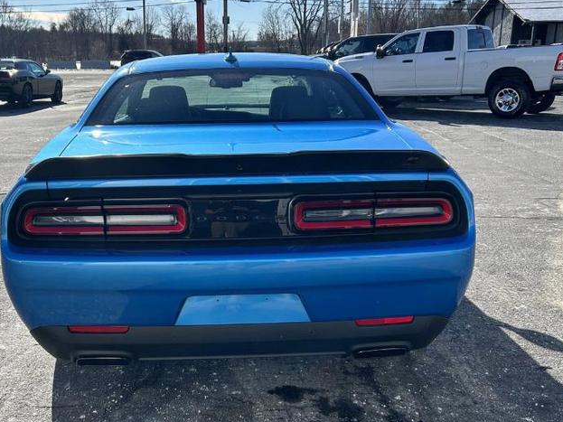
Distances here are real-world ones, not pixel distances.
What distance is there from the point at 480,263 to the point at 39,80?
1641 centimetres

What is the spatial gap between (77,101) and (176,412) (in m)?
18.9

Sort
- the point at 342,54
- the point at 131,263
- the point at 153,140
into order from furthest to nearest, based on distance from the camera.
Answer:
the point at 342,54, the point at 153,140, the point at 131,263

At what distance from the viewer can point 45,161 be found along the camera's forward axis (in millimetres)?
2135

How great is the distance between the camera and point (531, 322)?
3.52 m

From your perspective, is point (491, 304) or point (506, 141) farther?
point (506, 141)

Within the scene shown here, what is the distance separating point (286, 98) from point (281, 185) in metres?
1.27

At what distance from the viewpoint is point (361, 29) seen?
7648 centimetres

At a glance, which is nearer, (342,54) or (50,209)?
(50,209)

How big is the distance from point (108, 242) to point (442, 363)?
6.10ft

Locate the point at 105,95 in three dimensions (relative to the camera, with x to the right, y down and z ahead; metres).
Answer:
(-1.06, -0.69, 3.38)

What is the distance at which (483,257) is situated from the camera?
15.2 ft

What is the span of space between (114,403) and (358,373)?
121 cm

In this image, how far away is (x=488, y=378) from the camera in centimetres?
288

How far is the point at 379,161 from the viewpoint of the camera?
224 centimetres

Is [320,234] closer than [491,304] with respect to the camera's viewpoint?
Yes

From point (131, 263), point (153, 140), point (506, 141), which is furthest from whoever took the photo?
point (506, 141)

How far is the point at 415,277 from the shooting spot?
7.18 ft

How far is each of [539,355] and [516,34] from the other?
51149mm

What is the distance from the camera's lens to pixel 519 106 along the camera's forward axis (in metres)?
13.6

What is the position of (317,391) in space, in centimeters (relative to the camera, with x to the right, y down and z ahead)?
(17, 87, 274)

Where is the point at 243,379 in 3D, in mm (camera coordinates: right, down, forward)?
(-190, 842, 2825)

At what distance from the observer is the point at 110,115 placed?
3.21 m
